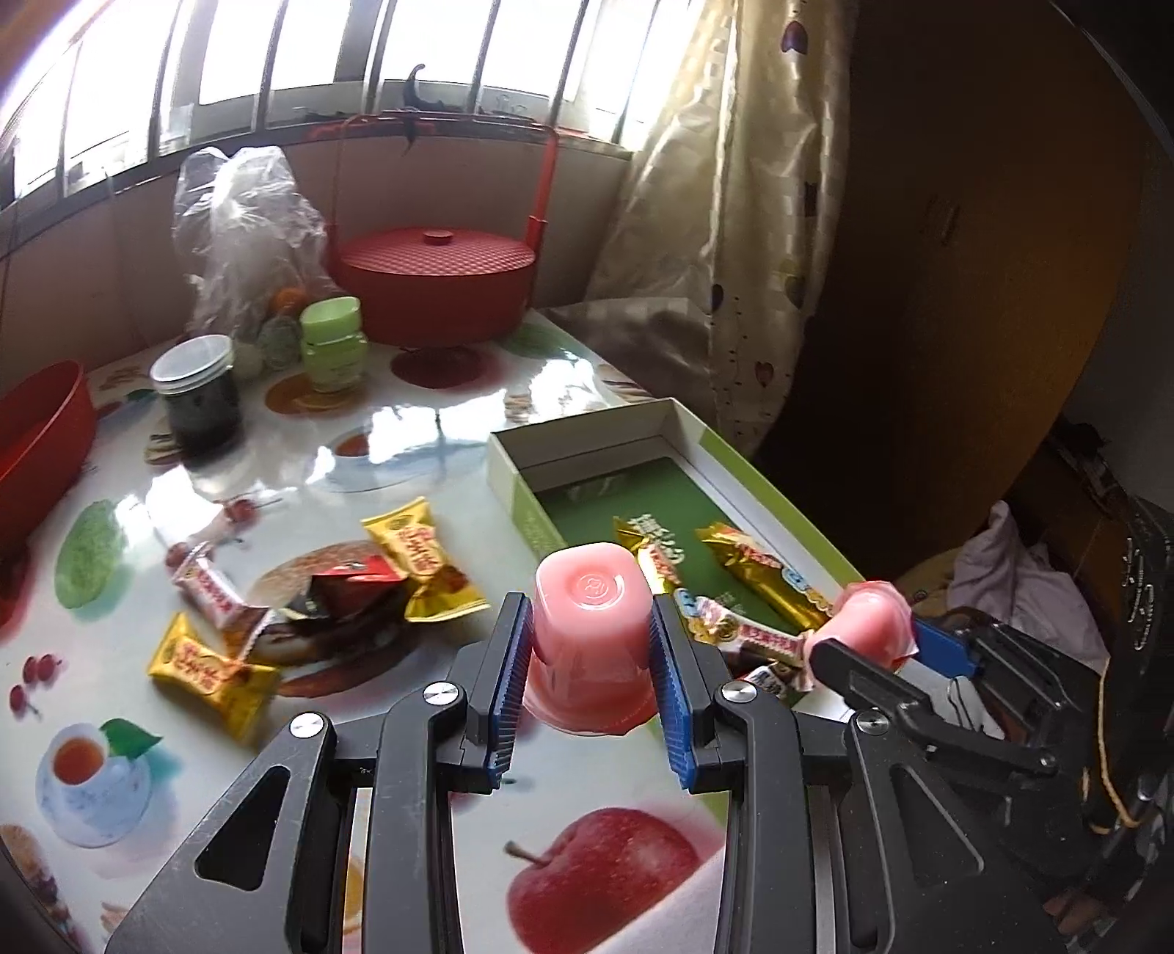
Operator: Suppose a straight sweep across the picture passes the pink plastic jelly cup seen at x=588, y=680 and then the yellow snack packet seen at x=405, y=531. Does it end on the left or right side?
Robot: left
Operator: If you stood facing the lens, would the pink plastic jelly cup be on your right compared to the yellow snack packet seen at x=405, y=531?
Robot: no
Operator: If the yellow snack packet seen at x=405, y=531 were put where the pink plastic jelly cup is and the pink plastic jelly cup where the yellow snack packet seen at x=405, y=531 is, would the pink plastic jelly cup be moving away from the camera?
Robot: yes
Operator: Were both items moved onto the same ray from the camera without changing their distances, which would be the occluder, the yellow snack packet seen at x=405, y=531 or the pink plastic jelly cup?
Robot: the pink plastic jelly cup
